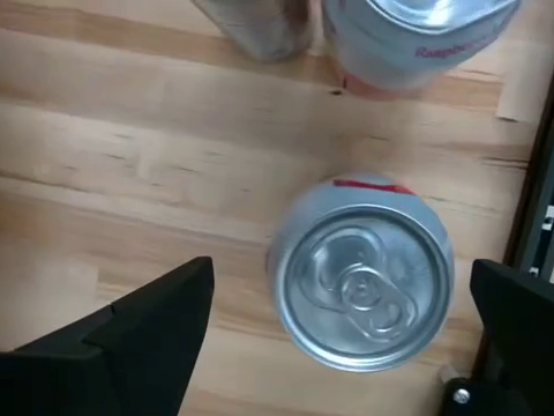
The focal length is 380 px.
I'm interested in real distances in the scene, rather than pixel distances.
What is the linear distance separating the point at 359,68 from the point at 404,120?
0.289ft

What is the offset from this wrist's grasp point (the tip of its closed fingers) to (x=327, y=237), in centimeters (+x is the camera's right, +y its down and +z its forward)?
(-0.7, -1.0, 0.3)

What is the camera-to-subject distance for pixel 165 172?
0.243 meters

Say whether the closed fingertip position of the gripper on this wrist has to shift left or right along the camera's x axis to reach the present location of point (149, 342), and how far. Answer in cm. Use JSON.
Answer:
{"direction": "left", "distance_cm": 4.6}

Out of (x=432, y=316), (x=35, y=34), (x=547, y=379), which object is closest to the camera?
(x=547, y=379)

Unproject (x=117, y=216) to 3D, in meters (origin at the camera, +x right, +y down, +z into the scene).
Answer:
(-0.102, 0.006, 0.252)

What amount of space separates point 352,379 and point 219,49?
229mm

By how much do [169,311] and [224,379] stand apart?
0.207 m

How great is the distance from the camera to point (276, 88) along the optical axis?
0.734 ft

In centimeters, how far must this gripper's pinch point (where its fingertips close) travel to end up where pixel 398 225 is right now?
1.9

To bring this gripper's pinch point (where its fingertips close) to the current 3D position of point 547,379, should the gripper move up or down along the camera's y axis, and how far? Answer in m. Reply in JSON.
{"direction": "down", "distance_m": 0.017}

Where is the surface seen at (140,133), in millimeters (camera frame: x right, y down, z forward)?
(-84, -46, 240)

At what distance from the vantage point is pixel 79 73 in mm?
238

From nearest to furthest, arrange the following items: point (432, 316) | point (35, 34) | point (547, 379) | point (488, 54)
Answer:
point (547, 379), point (432, 316), point (488, 54), point (35, 34)

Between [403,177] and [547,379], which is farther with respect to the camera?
[403,177]

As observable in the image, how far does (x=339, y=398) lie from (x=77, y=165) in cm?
23.2

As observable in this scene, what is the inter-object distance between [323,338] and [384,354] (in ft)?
0.065

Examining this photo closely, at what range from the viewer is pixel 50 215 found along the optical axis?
258 mm

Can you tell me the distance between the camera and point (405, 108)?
21.5 cm

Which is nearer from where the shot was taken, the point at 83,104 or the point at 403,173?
the point at 403,173

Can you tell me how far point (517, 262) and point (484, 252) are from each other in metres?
0.020

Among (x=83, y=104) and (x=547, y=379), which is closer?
(x=547, y=379)

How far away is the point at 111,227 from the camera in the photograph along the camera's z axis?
0.254m

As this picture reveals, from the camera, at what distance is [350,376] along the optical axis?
25.1cm

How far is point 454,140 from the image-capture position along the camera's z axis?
0.214 meters

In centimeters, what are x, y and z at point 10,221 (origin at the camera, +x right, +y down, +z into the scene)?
(-17.3, 0.9, 26.3)

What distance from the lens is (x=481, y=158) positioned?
21.4 centimetres
